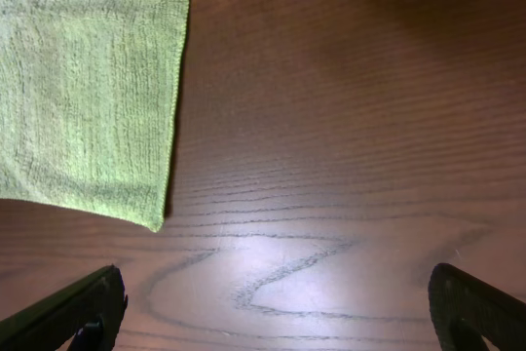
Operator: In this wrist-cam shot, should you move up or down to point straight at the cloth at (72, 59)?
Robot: up
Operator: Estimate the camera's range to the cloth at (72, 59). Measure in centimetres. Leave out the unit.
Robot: 24.2
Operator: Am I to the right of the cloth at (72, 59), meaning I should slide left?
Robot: yep
